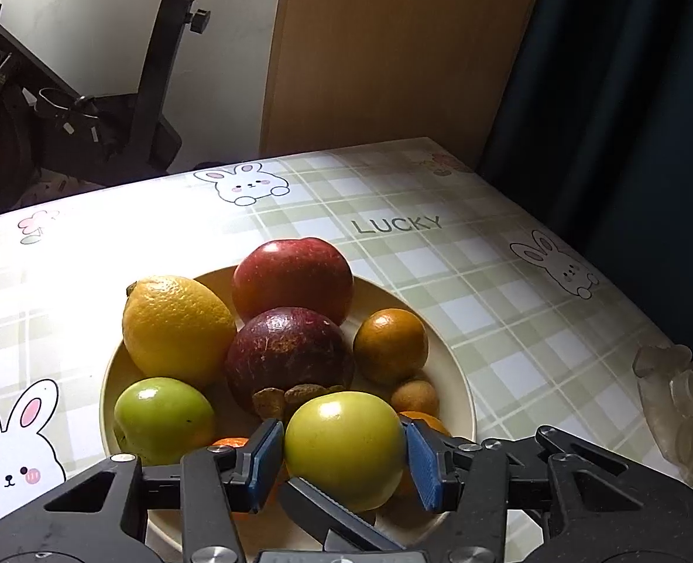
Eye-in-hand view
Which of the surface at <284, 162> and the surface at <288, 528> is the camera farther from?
surface at <284, 162>
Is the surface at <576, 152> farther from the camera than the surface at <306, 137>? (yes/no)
No.
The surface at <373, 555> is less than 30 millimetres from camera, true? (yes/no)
No.
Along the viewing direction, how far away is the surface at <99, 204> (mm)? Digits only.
344
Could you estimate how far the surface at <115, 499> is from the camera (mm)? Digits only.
69
